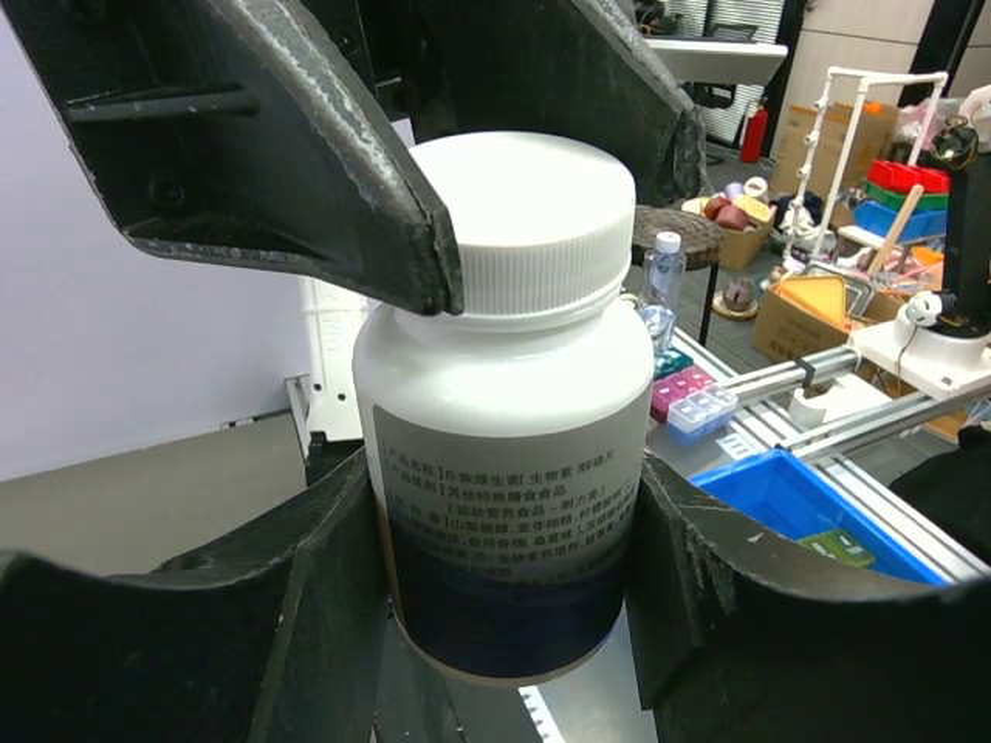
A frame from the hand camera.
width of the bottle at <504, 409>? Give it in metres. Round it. The bottle at <504, 409>: about 0.05 metres.
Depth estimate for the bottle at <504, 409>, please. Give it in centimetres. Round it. 8 centimetres, roughly.
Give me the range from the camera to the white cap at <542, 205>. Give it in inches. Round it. Approximately 3 inches.
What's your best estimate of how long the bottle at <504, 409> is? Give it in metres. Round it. Around 0.10 metres, longest side.
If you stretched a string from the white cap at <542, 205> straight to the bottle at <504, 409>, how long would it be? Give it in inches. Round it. ~1 inch
